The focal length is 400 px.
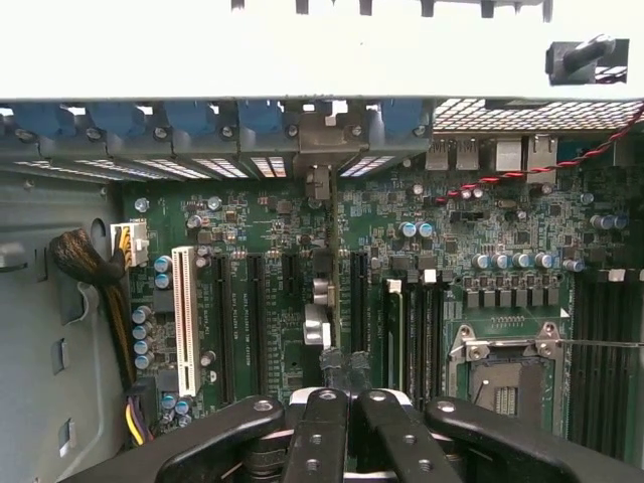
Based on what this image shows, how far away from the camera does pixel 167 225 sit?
9.13 inches

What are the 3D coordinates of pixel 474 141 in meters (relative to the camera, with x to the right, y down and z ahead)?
(0.087, -0.059, 0.223)

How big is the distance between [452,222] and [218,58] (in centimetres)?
19.1

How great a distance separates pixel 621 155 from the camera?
0.728 feet

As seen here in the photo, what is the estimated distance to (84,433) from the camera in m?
0.195

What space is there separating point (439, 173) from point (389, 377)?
0.127 m

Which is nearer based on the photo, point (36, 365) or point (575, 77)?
point (575, 77)

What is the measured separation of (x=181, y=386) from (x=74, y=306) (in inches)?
2.97

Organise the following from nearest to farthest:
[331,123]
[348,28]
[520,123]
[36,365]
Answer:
[348,28]
[331,123]
[36,365]
[520,123]

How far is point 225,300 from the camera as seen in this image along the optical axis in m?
0.235

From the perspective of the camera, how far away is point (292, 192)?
0.234m

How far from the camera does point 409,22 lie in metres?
0.085

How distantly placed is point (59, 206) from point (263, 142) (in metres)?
0.115

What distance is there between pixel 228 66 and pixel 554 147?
0.196m

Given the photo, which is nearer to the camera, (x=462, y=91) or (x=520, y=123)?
(x=462, y=91)

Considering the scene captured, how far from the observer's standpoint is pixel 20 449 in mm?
151

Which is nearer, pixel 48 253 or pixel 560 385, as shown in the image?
pixel 48 253

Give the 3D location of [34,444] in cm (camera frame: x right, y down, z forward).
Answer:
(-11.6, 8.0, 15.9)

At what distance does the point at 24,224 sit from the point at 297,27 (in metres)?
0.138

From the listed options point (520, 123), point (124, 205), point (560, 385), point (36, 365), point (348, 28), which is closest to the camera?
point (348, 28)

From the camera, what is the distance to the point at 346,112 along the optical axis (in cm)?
12.4

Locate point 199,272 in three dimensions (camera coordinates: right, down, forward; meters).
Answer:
(-0.072, 0.015, 0.234)

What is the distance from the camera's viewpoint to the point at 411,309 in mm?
242
